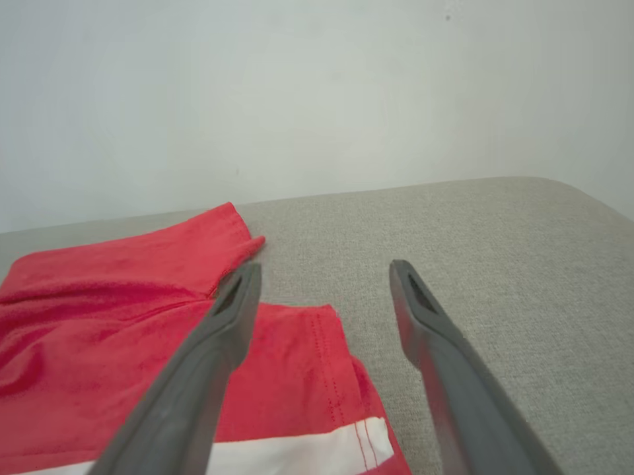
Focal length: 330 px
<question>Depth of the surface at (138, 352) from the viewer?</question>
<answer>around 20.3 cm</answer>
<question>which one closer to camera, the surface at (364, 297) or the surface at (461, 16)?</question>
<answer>the surface at (364, 297)</answer>
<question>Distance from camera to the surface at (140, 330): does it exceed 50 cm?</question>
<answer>no</answer>
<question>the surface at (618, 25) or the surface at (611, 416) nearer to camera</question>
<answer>the surface at (611, 416)</answer>
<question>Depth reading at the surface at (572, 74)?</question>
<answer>around 52.8 cm</answer>
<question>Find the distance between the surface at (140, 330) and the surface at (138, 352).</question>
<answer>around 2.5 cm</answer>
